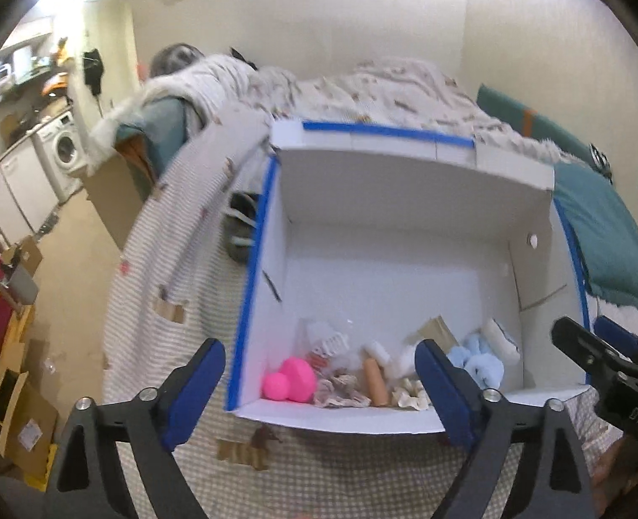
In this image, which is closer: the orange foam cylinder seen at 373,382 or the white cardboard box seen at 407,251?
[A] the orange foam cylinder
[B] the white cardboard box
[A]
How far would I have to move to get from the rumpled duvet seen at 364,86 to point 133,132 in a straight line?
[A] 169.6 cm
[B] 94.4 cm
[B]
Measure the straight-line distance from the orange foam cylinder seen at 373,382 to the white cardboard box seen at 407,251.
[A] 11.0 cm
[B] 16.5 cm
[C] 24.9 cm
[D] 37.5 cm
[B]
